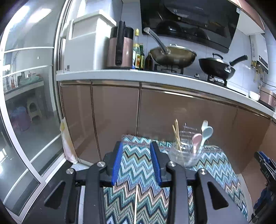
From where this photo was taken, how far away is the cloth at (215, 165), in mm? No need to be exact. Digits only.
361
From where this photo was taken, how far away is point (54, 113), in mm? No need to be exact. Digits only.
759
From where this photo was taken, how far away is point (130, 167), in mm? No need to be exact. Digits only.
378
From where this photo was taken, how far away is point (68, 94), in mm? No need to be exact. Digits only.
548
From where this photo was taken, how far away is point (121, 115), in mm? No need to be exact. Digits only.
539
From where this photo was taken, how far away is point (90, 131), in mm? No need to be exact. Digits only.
633
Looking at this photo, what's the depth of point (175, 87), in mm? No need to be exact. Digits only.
427
